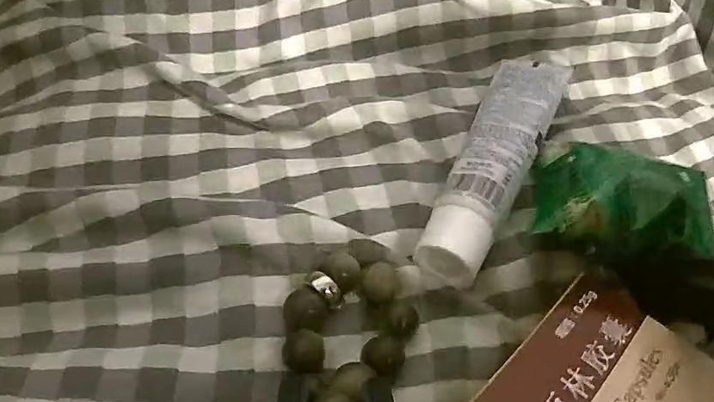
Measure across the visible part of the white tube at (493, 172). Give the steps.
Actual size ~ 2.3 cm
Edges: (458, 156), (522, 185)
Size in the image = sqrt((522 - 458)**2 + (185 - 156)**2) = 70 px
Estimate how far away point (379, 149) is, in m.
0.181
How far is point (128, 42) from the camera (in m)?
0.192
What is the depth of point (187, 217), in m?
0.155
